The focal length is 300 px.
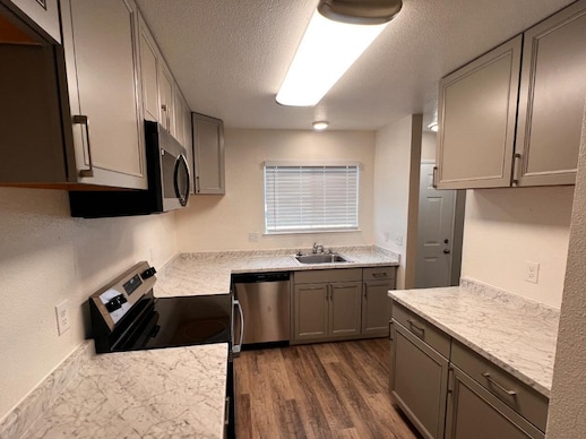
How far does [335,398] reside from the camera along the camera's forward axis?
2264mm

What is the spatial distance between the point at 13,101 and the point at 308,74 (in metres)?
1.42

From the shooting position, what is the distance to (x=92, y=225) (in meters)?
1.34

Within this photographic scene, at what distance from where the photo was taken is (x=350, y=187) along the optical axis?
373 cm

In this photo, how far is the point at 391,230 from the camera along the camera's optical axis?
3.34m

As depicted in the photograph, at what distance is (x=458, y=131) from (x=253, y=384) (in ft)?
7.82

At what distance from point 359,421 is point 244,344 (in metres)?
1.35

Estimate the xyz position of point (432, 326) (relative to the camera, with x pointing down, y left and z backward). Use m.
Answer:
(0.61, -0.78, -1.69)

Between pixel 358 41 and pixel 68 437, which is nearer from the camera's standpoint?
pixel 68 437

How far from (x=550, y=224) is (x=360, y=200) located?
215 centimetres

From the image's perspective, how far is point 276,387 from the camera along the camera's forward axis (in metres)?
2.39

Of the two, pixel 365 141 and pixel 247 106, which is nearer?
pixel 247 106

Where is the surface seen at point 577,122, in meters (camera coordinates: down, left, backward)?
(-0.39, -1.15, -1.29)

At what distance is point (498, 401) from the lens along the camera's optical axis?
129 cm

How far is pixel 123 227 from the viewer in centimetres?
173

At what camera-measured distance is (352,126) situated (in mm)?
3417

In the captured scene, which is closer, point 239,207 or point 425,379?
point 425,379

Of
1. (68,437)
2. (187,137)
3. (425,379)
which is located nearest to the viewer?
(68,437)

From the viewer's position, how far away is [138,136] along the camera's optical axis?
44.6 inches

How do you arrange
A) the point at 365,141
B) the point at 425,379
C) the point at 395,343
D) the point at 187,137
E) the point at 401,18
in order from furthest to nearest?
the point at 365,141, the point at 187,137, the point at 395,343, the point at 425,379, the point at 401,18

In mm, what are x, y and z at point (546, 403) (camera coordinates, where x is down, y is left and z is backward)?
(671, -919, -1098)

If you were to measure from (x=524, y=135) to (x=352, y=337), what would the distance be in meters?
2.40

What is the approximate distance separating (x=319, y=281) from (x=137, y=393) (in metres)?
2.18
